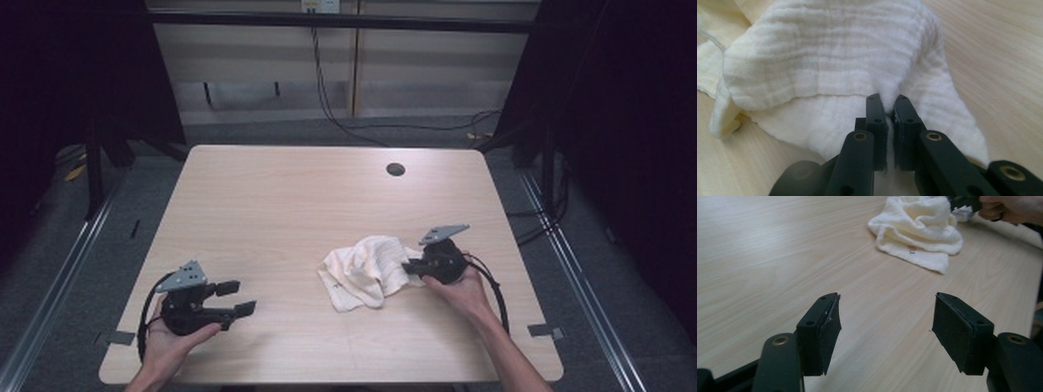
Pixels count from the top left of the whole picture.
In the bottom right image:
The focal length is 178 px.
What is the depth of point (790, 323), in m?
0.158
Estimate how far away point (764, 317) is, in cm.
15.6
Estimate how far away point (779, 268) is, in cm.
19.1
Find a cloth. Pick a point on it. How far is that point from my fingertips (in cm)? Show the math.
Where the fingertips would meet: pixel (885, 305), depth ≈ 11.4 cm
Cloth: pixel (919, 230), depth ≈ 27.0 cm
Ahead = object depth − fingertip depth = 27.0 − 11.4 = 15.6 cm
Right of the fingertips ≈ 6.6 cm
Down from the fingertips ≈ -10.4 cm
Distance = √(ahead² + right² + down²) = √(15.6² + 6.6² + (-10.4)²) = 19.9 cm
